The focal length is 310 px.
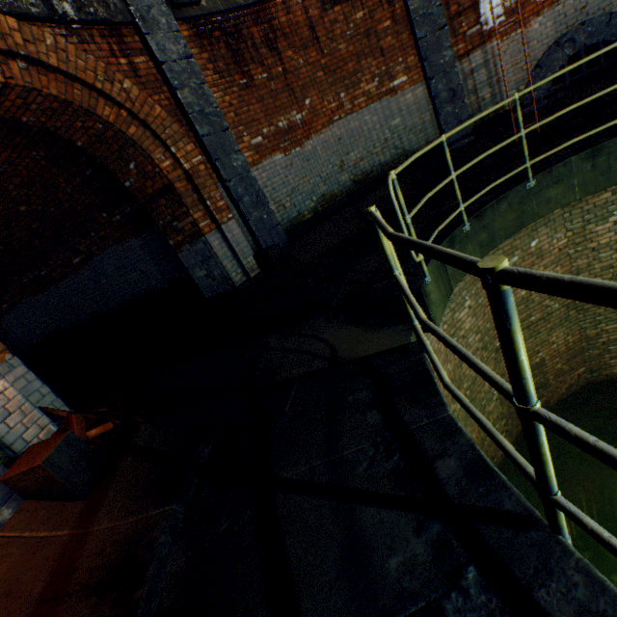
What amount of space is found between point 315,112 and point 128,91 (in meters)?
3.76

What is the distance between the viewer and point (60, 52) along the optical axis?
396 centimetres

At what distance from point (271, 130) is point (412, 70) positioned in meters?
3.68

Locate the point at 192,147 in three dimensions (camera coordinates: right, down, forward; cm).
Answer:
(-198, -275, 525)

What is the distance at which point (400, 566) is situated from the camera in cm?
138

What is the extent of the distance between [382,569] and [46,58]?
611 cm

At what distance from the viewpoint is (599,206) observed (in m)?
5.31

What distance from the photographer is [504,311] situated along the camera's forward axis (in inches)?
32.5

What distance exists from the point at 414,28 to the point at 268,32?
3.17 m

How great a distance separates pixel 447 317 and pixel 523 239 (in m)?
2.13

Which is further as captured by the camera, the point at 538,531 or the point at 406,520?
the point at 406,520

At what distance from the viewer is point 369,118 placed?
7246mm

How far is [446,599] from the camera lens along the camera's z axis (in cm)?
122

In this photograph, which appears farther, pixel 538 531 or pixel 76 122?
pixel 76 122

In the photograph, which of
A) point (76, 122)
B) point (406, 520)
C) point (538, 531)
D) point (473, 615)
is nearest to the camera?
point (473, 615)

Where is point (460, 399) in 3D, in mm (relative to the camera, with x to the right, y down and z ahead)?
(820, 492, 1666)

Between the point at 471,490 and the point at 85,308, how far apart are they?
1056 cm

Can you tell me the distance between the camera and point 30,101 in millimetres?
3980

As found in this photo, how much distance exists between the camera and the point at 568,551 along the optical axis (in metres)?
1.18

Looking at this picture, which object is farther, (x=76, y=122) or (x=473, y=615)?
(x=76, y=122)

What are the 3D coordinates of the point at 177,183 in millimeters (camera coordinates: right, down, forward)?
(-2210, -2112, 5219)

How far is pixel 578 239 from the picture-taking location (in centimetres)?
560

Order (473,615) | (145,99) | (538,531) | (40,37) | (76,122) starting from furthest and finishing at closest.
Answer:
(145,99)
(76,122)
(40,37)
(538,531)
(473,615)
